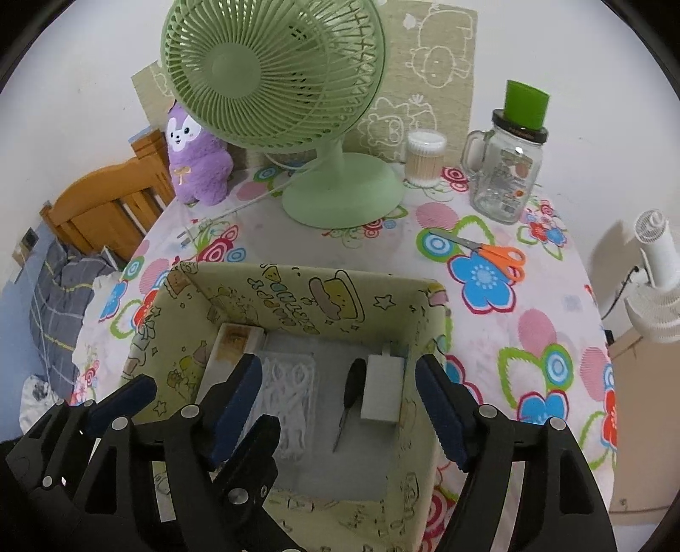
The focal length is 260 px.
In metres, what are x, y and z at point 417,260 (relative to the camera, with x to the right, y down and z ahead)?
(0.087, -0.034, 0.276)

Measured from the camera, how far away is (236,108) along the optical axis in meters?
0.17

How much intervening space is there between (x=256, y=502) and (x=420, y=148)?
0.38m

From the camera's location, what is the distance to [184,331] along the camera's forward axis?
18.5 cm

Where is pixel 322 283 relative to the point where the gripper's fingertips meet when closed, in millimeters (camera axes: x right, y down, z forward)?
(-11, -41, 31)

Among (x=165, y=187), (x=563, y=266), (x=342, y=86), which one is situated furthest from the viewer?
(x=165, y=187)

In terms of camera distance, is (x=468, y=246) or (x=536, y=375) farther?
(x=468, y=246)

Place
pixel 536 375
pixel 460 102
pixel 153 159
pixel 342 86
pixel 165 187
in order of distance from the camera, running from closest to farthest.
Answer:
pixel 342 86 < pixel 536 375 < pixel 460 102 < pixel 153 159 < pixel 165 187

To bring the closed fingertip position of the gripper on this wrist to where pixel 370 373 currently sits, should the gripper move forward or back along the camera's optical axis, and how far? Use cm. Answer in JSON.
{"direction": "forward", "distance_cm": 4.1}

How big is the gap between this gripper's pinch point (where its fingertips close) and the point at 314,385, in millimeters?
77

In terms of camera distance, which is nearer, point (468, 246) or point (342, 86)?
point (342, 86)

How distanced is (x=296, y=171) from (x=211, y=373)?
315 mm

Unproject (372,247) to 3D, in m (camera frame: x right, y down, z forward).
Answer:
(0.039, -0.049, 0.293)

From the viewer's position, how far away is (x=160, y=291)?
164mm

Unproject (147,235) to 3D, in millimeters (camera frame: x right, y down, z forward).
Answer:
(-352, -103, 382)

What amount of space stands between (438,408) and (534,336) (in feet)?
0.66

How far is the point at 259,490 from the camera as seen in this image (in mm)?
72

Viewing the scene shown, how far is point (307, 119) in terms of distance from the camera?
0.589ft

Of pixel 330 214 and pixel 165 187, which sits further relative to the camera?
pixel 165 187

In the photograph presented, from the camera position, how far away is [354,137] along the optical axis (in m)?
0.38

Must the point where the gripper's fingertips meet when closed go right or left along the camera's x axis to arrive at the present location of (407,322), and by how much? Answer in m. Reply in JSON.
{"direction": "right", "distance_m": 0.046}

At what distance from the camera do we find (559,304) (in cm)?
22.1

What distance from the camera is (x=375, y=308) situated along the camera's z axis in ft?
0.55

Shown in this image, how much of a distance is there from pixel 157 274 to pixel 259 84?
0.989 ft

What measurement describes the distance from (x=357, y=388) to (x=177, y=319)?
0.498 ft

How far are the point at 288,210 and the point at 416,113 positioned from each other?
0.25 meters

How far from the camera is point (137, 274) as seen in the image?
326 millimetres
